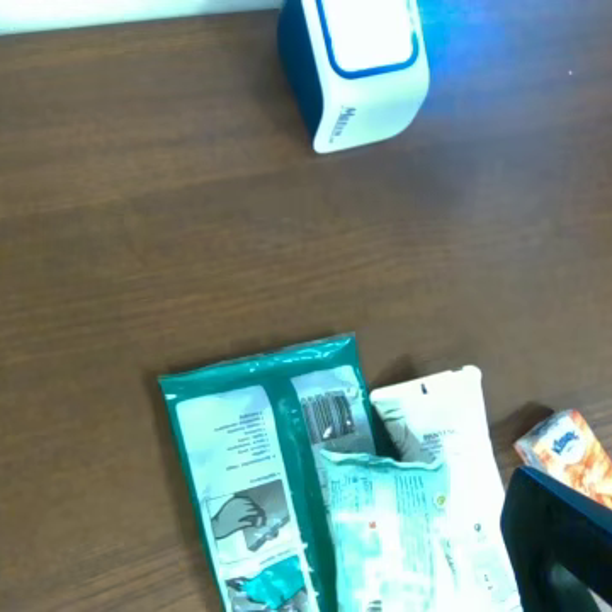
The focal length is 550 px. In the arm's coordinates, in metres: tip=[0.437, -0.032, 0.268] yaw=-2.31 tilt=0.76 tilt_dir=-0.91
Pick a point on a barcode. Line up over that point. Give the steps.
Barcode: pixel (328, 417)
Spot straight below the gripper: (162, 478)
Offset right in the picture ≈ 0.109 m
Offset up in the picture ≈ 0.040 m
Picture right, in the arm's axes = (cos(yaw), sin(yaw)) = (cos(-2.31), sin(-2.31)) = (-0.674, -0.739)
Picture up, in the arm's axes = (-sin(yaw), cos(yaw)) = (0.739, -0.674)
Move = offset right × picture right + offset up × picture up = 0.109 × (-0.674, -0.739) + 0.040 × (0.739, -0.674) = (-0.044, -0.108) m
Target = tip + move = (0.437, -0.032) + (-0.044, -0.108) = (0.393, -0.140) m
Distance to move = √((-0.044)² + (-0.108)²) = 0.117 m
Lined up already (within 0.02 m)? 0.117 ≥ 0.02, so no
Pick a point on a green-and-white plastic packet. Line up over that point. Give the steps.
Green-and-white plastic packet: pixel (430, 408)
Spot straight below the gripper: (162, 478)
Offset right in the picture ≈ 0.178 m
Offset up in the picture ≈ 0.046 m
Picture right, in the arm's axes = (cos(yaw), sin(yaw)) = (cos(-2.31), sin(-2.31)) = (-0.674, -0.739)
Picture up, in the arm's axes = (-sin(yaw), cos(yaw)) = (0.739, -0.674)
Move = offset right × picture right + offset up × picture up = 0.178 × (-0.674, -0.739) + 0.046 × (0.739, -0.674) = (-0.086, -0.163) m
Target = tip + move = (0.437, -0.032) + (-0.086, -0.163) = (0.351, -0.195) m
Distance to move = √((-0.086)² + (-0.163)²) = 0.184 m
Lined up already (within 0.02 m)? 0.184 ≥ 0.02, so no
